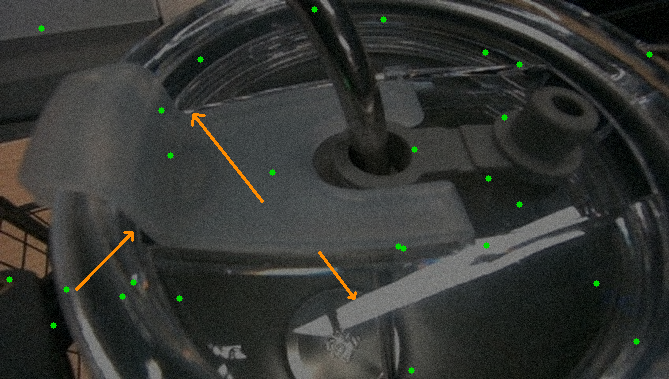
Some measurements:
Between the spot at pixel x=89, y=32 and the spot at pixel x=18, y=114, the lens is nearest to the spot at pixel x=18, y=114.
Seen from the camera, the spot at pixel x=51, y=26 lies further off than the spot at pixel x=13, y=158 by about 1.08m.
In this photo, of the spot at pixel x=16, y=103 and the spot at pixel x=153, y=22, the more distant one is the spot at pixel x=153, y=22.
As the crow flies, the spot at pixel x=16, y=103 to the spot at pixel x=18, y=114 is 0.07m.
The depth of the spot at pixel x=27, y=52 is 1.36m.
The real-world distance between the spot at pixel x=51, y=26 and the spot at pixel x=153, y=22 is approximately 0.36m.
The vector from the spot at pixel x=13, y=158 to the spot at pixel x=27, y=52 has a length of 1.58m.
